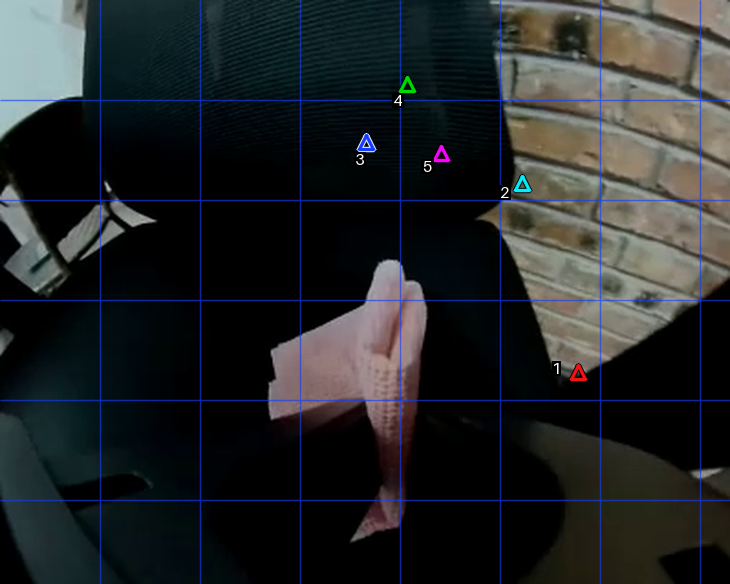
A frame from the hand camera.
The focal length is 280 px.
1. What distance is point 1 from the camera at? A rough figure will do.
roughly 42 cm
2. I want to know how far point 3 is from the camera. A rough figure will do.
roughly 20 cm
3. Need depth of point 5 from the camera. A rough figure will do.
roughly 19 cm
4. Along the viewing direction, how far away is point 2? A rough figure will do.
roughly 29 cm
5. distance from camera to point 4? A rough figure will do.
roughly 17 cm
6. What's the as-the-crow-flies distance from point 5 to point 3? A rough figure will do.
roughly 6 cm
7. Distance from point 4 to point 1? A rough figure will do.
roughly 53 cm
